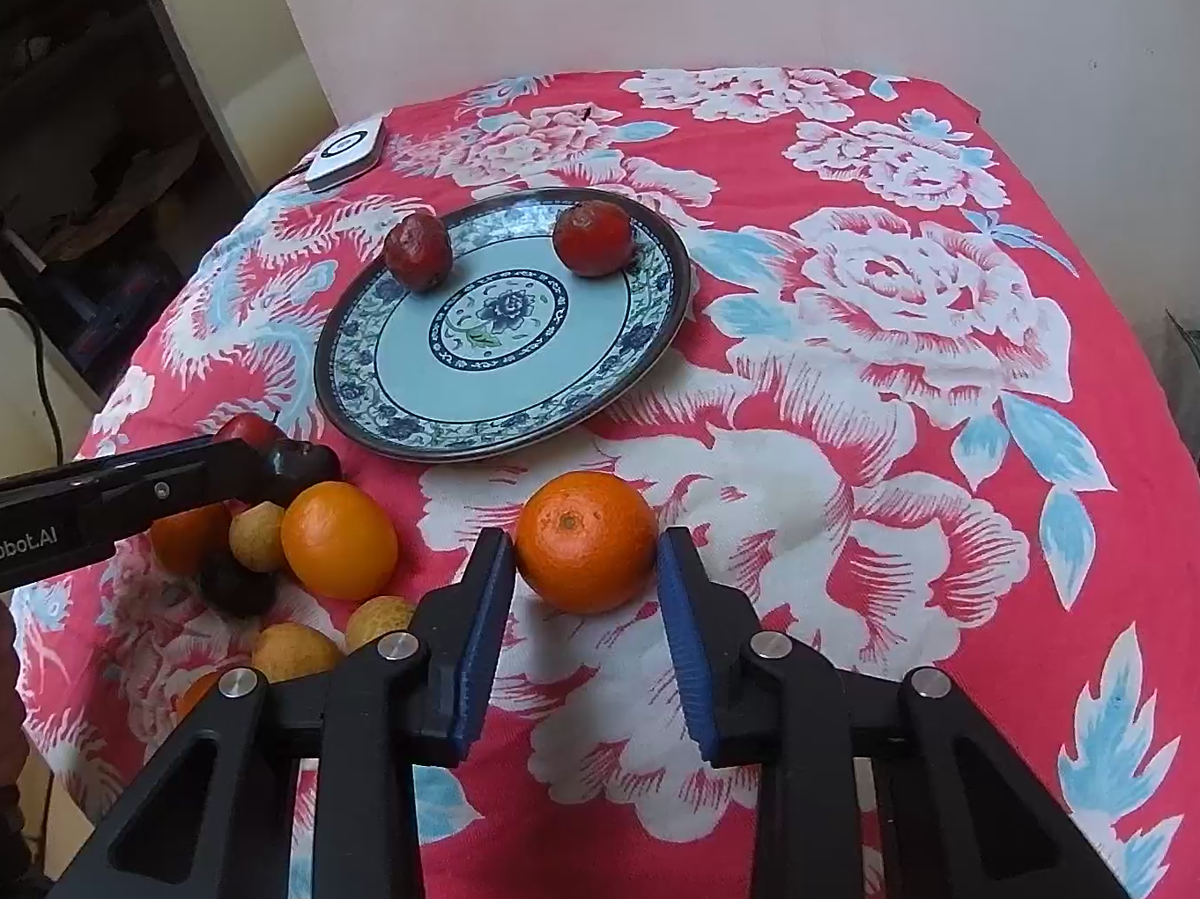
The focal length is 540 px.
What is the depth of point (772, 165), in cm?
25.4
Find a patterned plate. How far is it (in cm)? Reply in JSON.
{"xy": [491, 363], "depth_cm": 19.1}
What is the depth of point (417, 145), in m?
0.364
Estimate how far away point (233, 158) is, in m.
1.161
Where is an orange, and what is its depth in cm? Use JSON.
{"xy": [584, 541], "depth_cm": 11.5}
